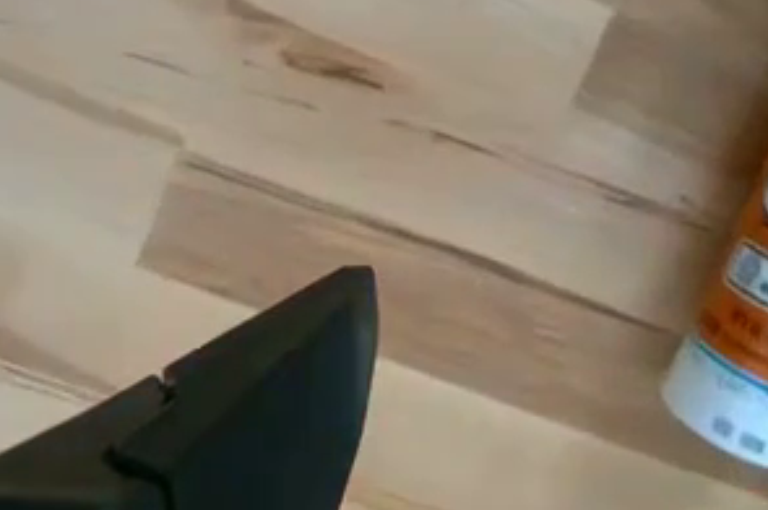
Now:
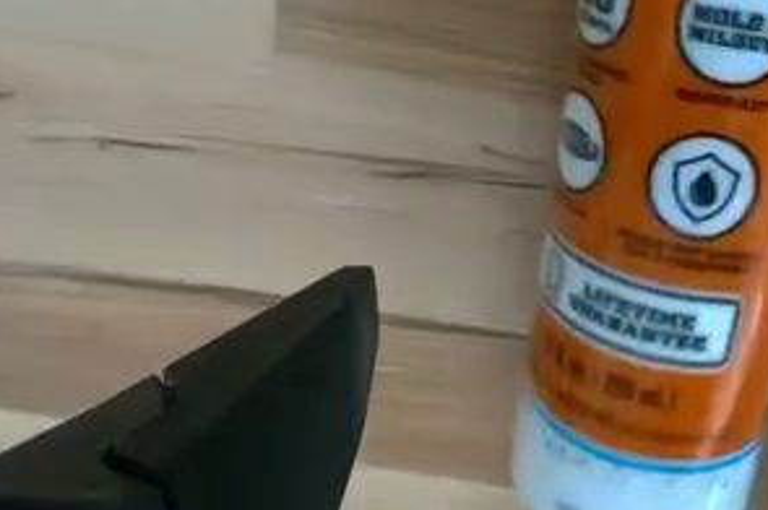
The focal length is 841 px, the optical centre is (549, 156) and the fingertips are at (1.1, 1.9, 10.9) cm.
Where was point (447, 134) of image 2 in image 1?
[663, 183]
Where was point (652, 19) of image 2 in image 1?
out of view
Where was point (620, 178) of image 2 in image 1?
out of view
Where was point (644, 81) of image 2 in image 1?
out of view
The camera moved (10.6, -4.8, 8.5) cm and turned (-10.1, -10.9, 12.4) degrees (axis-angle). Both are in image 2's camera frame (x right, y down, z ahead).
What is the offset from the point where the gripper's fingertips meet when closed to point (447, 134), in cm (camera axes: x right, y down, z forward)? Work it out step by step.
Same point in image 1: (663, 183)
Lens distortion: small
Corrected for the turn = (663, 183) rotated by (10.1, 10.9, -12.4) degrees = (821, -12)
Shift in x = 821 - 447 = 374 px
Pixels from centre = 821 - 549 = 272 px
Depth = (focal length * move right - pixels from centre * move ahead) / shift = (841 * 10.6 - 272 * 8.5) / 374 = (8914.6 - 2312) / 374 = 6602.6 / 374 = 17.7 cm
Right of the camera = (x - centre x) * depth / focal length = (447 - 549) * 17.7 / 841 = -2.1 cm
Down from the camera = (y - centre y) * depth / focal length = (134 - 156) * 17.7 / 841 = -0.5 cm
From the fingertips = (right, down, depth) - fingertips = (-2.1, -0.5, 17.7) - (1.1, 1.9, 10.9) = (-3.2, -2.4, 6.8) cm
Between the fingers? no
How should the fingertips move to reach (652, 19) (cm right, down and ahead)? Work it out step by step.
Same point in image 1: out of view, so can't triangulate
Estimated depth: about 12.3 cm
Right of the camera = (x - centre x) * depth / focal length = (652 - 549) * 12.3 / 841 = 1.5 cm
Down from the camera = (y - centre y) * depth / focal length = (19 - 156) * 12.3 / 841 = -2.0 cm
From the fingertips = (right, down, depth) - fingertips = (1.5, -2.0, 12.3) - (1.1, 1.9, 10.9) = (0.4, -3.9, 1.4) cm
Between the fingers? no
